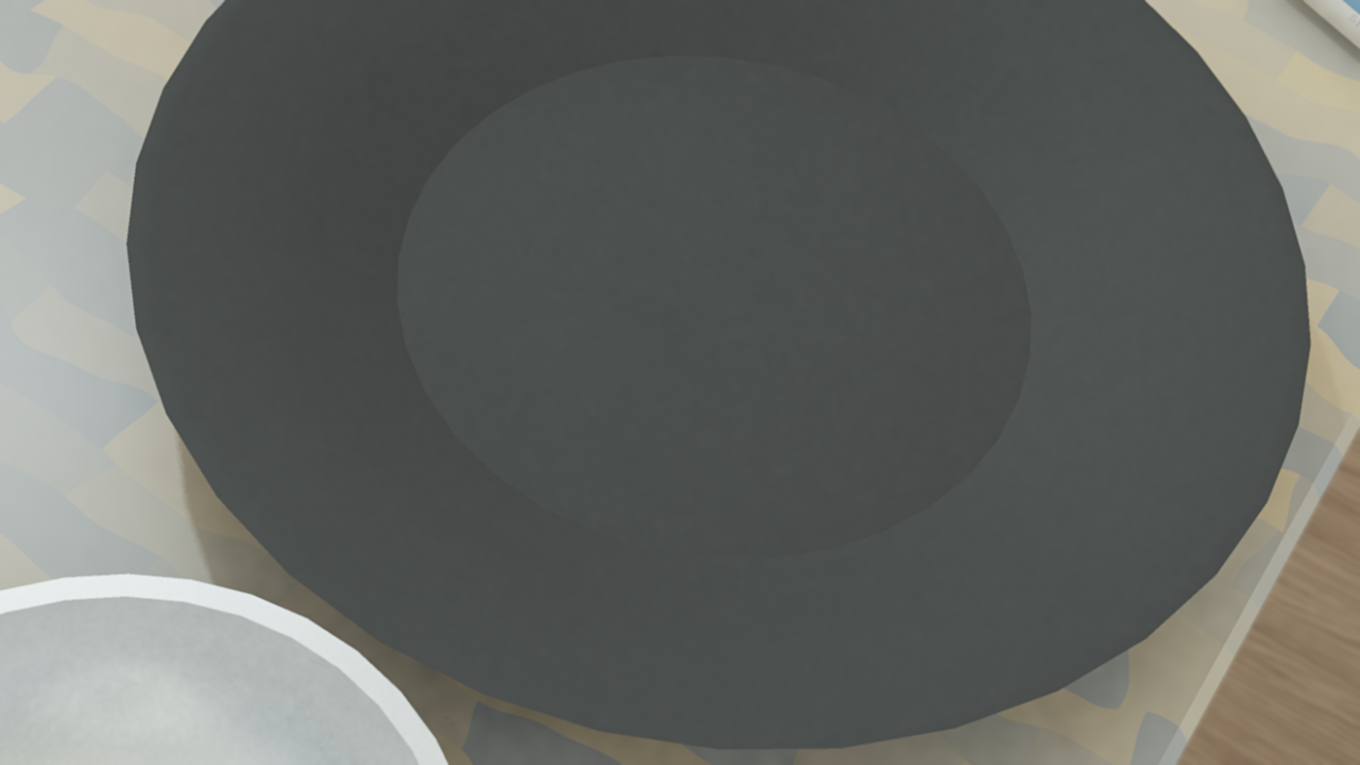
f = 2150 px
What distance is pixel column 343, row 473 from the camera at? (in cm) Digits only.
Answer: 28.2
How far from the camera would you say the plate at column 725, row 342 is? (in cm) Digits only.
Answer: 31.3
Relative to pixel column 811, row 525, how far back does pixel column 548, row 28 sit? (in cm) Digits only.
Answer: 4.6
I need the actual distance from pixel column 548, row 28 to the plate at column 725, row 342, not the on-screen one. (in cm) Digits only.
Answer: 6.4
